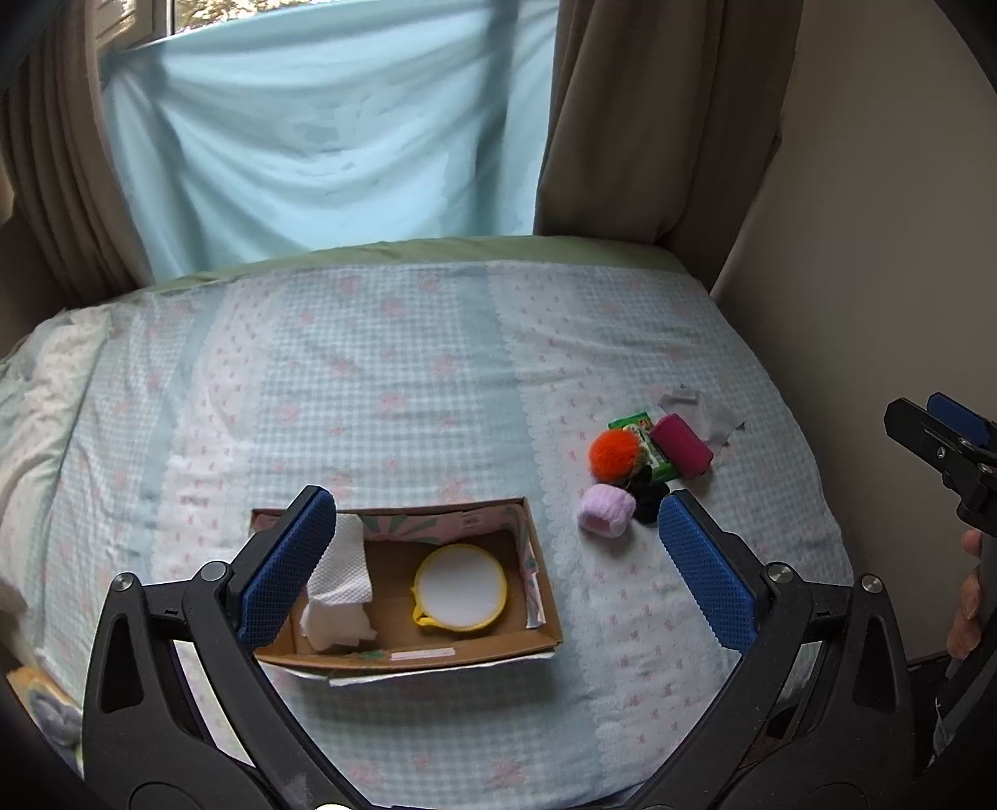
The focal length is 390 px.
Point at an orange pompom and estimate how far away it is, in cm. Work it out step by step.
Position in the image: (616, 455)
Opposite edges: (592, 475), (636, 435)
Size in pixels = √((636 - 592)² + (475 - 435)²) = 59 px
Real size ≈ 8.2 cm
Distance = focal length · real size / size in pixels = 390 · 8.2 / 59 = 54.2 cm
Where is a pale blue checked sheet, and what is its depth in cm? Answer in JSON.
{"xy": [387, 387], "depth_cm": 59.5}
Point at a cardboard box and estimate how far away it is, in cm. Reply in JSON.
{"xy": [530, 580], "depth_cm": 38.5}
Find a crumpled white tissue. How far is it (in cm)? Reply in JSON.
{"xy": [340, 580], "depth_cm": 33.4}
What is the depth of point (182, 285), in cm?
69.7
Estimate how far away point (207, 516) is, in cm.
42.3
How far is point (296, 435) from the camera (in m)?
0.526
